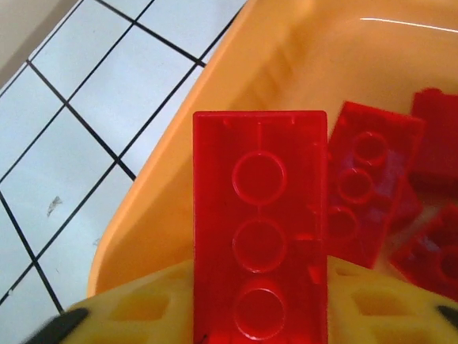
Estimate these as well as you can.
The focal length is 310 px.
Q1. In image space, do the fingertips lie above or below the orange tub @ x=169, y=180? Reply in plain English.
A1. In the camera image, the fingertips are below the orange tub @ x=169, y=180.

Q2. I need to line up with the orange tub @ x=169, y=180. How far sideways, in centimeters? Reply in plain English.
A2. 4 cm to the left, more or less.

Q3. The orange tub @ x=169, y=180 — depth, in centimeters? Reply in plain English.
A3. The orange tub @ x=169, y=180 sits about 15 cm away.

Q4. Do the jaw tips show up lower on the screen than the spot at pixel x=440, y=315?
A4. No.

